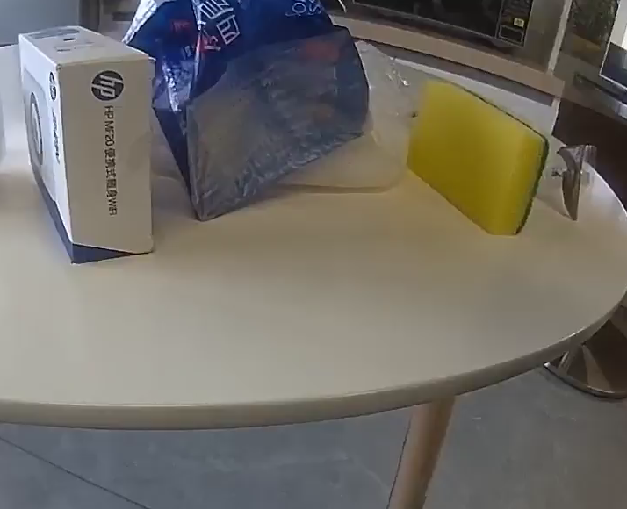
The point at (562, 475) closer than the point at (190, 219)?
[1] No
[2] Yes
1
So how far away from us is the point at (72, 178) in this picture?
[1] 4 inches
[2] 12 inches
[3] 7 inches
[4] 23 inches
3
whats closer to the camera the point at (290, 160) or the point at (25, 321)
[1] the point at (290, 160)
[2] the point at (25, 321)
2
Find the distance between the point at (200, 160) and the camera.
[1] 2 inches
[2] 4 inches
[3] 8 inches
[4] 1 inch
3
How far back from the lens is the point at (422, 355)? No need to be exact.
7 inches.
